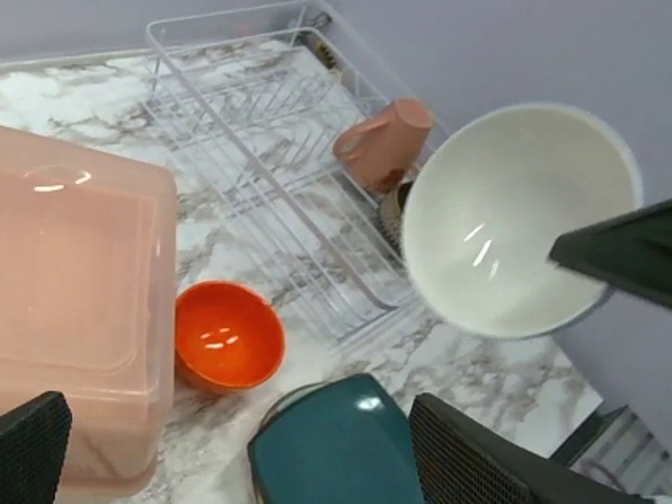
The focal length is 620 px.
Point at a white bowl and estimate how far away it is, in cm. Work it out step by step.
Location: (531, 173)
Edge pixels: (472, 332), (561, 106)
Size in the image = √((561 − 472)² + (332 − 106)²) = 243 px
Real size ≈ 11.7 cm
Depth = focal length × real size / size in the image = 620 × 11.7 / 243 = 29.9 cm
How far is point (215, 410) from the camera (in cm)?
58.3
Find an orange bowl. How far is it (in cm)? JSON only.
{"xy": [226, 333], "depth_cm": 59.9}
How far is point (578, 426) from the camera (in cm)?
76.7
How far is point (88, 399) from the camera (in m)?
0.323
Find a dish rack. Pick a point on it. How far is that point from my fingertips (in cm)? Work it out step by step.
Where the fingertips would meet: pixel (238, 407), depth ≈ 14.9 cm
Dish rack: pixel (258, 87), depth ≈ 86.3 cm
Ahead = object depth − fingertip depth = 86.3 − 14.9 = 71.4 cm
Right of the fingertips ≈ -0.3 cm
Down from the fingertips ≈ -36.0 cm
Straight-line distance = √(ahead² + right² + down²) = √(71.4² + (-0.3)² + (-36.0)²) = 80.0 cm
